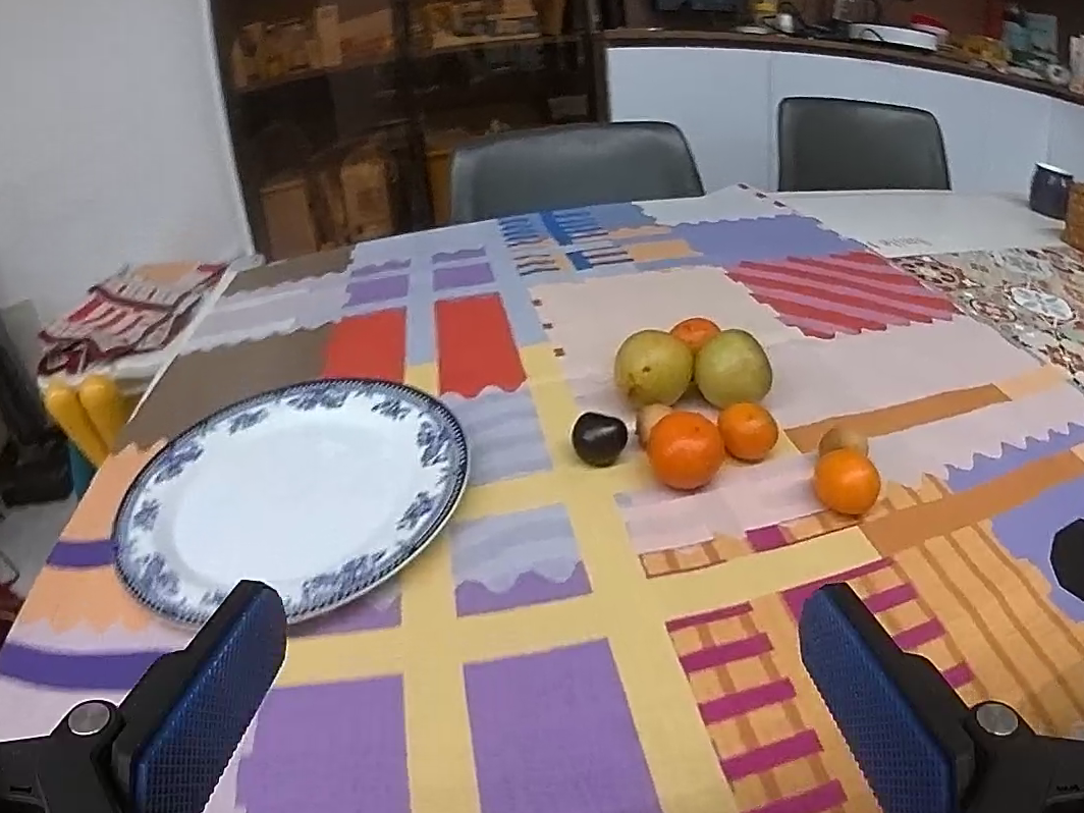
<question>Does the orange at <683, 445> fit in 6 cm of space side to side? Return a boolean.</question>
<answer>true</answer>
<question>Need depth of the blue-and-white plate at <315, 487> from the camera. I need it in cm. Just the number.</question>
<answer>34.3</answer>
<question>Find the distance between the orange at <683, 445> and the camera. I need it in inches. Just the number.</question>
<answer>12.1</answer>
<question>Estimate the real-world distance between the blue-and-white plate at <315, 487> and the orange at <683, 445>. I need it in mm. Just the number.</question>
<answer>206</answer>
